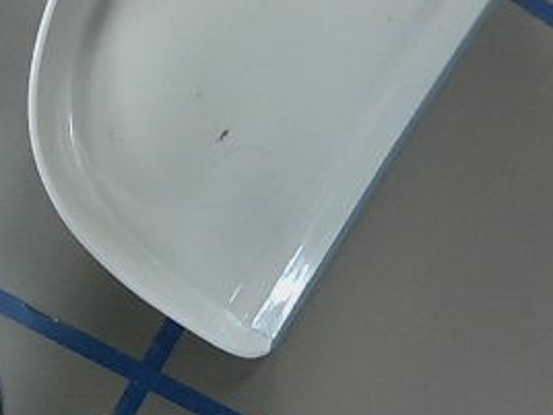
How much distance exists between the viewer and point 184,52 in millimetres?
420

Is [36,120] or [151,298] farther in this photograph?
[151,298]

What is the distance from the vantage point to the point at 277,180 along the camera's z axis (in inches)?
17.14

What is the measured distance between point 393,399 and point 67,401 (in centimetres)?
15.1

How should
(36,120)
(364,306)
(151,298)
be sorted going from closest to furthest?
(36,120), (151,298), (364,306)

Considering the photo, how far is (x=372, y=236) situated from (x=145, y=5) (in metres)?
0.15

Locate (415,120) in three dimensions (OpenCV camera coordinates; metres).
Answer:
(0.063, -0.040, 0.442)

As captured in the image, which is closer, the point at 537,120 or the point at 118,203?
the point at 118,203

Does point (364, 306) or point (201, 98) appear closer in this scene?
point (201, 98)

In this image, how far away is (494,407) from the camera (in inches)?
18.57

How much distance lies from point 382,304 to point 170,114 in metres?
0.13

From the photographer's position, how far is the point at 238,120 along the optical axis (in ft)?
1.41

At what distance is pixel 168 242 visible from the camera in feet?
1.41

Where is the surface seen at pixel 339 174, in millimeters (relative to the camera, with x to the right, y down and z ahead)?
(28, -15, 440)

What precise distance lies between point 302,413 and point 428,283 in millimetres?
84

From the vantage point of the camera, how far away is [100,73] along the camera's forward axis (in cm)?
41.6

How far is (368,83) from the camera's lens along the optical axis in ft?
1.43

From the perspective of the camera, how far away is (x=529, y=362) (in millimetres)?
472

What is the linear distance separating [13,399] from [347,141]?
0.19 metres

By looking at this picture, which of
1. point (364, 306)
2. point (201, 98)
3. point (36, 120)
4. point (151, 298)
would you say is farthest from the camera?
point (364, 306)

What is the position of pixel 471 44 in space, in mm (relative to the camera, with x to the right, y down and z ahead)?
(89, -75, 445)

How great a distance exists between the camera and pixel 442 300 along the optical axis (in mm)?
460

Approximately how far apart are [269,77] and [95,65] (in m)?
0.08
